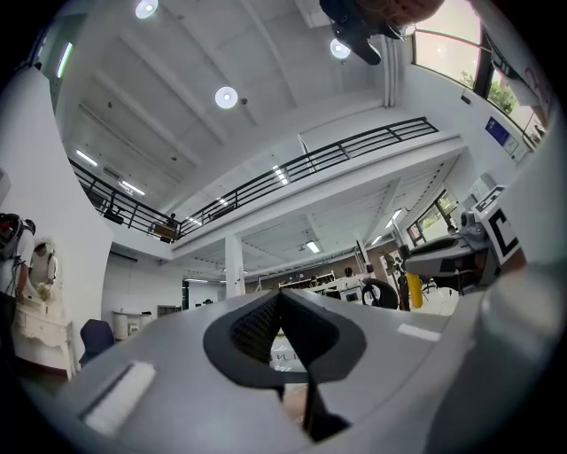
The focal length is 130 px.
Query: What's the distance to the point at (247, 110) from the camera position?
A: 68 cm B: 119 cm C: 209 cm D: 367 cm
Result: D
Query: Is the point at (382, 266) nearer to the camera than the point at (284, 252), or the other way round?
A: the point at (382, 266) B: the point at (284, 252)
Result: B
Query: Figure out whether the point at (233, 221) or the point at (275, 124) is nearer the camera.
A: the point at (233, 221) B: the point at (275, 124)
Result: A
